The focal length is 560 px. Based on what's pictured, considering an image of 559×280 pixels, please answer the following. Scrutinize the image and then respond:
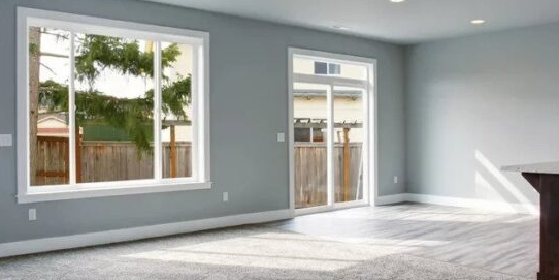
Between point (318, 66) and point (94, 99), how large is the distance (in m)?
3.55

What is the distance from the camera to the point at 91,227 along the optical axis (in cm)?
571

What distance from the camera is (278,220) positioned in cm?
745

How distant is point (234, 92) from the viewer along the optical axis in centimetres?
703

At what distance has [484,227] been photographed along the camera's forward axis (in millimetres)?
6878

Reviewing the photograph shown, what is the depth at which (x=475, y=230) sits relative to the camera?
21.9 feet

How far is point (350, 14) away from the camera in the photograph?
23.4ft

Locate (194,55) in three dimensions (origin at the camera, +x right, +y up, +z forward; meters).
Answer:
(-1.04, 1.03, 6.75)

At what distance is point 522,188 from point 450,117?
5.27 ft

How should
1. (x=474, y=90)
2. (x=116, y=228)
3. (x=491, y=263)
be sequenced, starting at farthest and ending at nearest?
(x=474, y=90), (x=116, y=228), (x=491, y=263)

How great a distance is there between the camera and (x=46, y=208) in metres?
5.42

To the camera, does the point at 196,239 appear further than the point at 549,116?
No

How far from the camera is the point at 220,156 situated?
22.5 feet

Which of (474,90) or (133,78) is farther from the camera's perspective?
(474,90)

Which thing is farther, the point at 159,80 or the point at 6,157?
the point at 159,80

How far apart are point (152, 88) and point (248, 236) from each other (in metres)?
2.02

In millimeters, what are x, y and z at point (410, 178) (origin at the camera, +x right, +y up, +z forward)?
(2215, -642, 9569)

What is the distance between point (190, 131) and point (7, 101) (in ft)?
7.07

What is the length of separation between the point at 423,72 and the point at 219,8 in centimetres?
419

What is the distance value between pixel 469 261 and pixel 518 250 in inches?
31.2

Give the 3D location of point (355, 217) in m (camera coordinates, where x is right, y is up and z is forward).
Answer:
(1.04, -1.06, 7.76)

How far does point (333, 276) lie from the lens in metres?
4.53

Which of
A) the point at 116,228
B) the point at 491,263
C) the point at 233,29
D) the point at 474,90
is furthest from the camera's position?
the point at 474,90
